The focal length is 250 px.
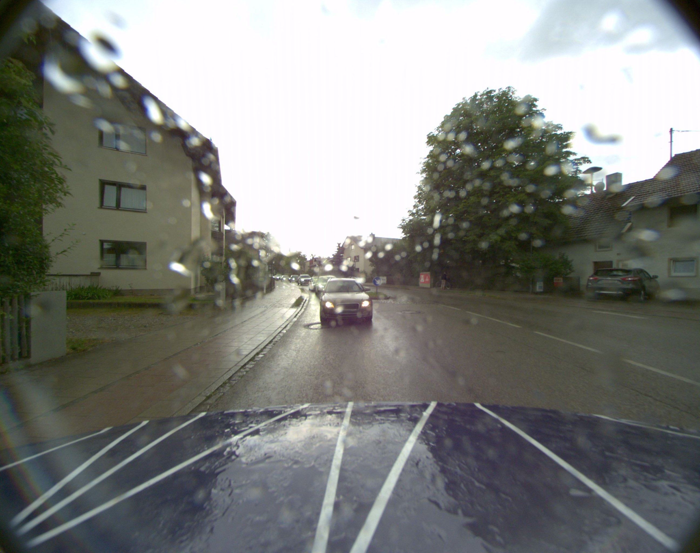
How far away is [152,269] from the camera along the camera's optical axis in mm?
12753

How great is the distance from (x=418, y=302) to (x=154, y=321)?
11846mm

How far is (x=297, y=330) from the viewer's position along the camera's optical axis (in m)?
7.59

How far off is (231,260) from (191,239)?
265 inches

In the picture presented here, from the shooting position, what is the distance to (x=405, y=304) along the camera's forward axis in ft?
42.5

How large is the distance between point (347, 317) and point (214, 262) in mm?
11974

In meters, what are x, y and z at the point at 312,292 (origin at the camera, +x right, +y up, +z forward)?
(-3.70, -1.26, 23.59)

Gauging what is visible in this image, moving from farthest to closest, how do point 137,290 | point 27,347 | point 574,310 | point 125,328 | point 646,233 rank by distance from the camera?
point 646,233 > point 137,290 > point 574,310 > point 125,328 > point 27,347

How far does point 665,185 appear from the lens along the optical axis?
14059mm

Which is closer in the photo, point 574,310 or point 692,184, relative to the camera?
point 574,310

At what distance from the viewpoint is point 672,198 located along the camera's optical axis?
40.7 feet

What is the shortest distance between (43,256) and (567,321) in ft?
42.2

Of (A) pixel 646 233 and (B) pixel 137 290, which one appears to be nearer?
(B) pixel 137 290

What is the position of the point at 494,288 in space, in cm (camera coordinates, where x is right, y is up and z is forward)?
(1037, -68, 1775)

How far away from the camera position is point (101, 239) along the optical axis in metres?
11.9

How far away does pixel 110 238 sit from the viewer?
1200 cm

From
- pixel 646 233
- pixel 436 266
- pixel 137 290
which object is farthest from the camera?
pixel 436 266

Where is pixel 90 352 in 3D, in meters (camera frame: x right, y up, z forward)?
(-5.24, -1.48, 4.95)

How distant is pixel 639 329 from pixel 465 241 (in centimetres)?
1381

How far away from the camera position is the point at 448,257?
19821 millimetres

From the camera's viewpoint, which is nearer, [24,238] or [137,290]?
[24,238]

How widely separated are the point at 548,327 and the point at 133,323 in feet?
41.5

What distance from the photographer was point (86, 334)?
6.48 m
